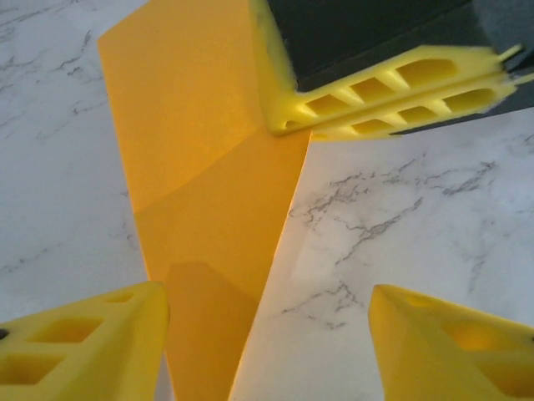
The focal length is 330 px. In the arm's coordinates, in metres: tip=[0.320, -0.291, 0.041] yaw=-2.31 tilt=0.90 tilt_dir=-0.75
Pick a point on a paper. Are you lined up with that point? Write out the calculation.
Paper: pixel (212, 181)
Going straight down, the gripper lands at: (267, 307)
Offset right in the picture: about -0.019 m
Offset up in the picture: about 0.039 m
Picture right, in the arm's axes = (cos(yaw), sin(yaw)) = (cos(-2.31), sin(-2.31)) = (-0.674, -0.739)
Picture up, in the arm's axes = (-sin(yaw), cos(yaw)) = (0.739, -0.674)
Move = offset right * picture right + offset up * picture up = -0.019 * (-0.674, -0.739) + 0.039 * (0.739, -0.674) = (0.042, -0.012) m
Target = tip + move = (0.320, -0.291) + (0.042, -0.012) = (0.362, -0.303) m
Length of the move = sqrt(0.042^2 + (-0.012)^2) = 0.044 m
Lined up (within 0.02 m)? 0.044 >= 0.02, so no
